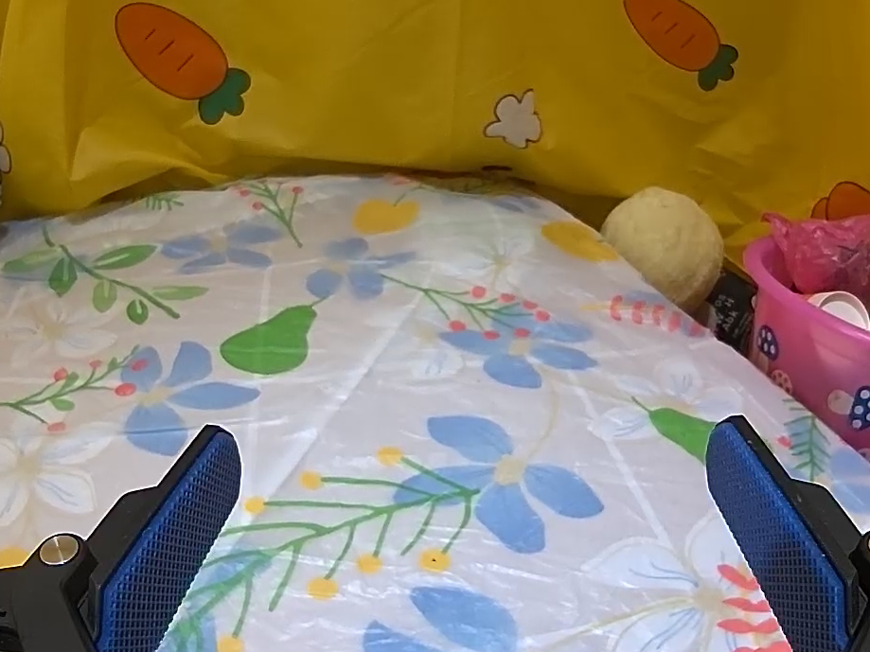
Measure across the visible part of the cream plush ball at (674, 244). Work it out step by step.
Actual span: about 13.3 cm
Edge pixels: (626, 198), (714, 282)
Apparent span = sqrt((714 - 626)^2 + (282 - 198)^2) = 122 px
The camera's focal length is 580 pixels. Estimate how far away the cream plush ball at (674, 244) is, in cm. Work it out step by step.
Depth = focal length * actual span / apparent span = 580 * 13.3 / 122 = 63.2 cm
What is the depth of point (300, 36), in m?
0.501
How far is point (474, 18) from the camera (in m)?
0.485
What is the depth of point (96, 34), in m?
0.432
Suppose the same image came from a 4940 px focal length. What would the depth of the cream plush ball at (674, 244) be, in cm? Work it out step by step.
Depth = focal length * actual span / apparent span = 4940 * 13.3 / 122 = 538.5 cm
